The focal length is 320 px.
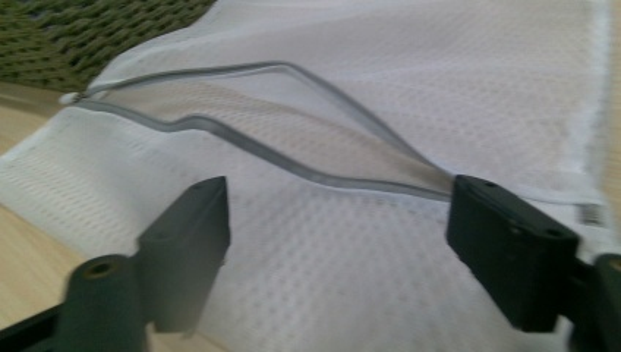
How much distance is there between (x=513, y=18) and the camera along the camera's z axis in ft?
0.90

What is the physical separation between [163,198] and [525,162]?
8.66 inches

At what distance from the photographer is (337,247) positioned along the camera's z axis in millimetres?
165

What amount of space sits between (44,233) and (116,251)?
0.06m

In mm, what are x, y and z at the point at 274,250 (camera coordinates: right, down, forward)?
(-19, 40, 170)

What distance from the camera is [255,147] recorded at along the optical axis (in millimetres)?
220

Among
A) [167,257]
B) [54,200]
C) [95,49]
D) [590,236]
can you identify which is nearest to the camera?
[167,257]

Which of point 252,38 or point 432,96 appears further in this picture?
point 252,38

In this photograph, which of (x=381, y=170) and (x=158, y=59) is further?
(x=158, y=59)

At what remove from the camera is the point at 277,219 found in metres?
0.18

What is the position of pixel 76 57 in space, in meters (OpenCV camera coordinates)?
(-0.218, -0.110, 0.295)

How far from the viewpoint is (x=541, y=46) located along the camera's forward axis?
24.6 cm

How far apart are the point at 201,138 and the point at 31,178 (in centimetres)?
13.4

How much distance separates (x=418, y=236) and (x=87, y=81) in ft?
1.08

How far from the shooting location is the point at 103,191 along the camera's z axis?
0.22 m

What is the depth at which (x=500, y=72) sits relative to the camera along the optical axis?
23.1 cm

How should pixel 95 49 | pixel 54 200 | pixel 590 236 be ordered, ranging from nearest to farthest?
pixel 590 236, pixel 54 200, pixel 95 49

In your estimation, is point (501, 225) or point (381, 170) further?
point (381, 170)

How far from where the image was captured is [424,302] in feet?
0.46

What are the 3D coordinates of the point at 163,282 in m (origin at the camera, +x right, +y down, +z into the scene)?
(-0.033, 0.024, 0.071)

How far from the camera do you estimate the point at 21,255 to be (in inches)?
7.69

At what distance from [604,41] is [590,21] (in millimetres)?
31

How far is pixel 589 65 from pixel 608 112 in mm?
50
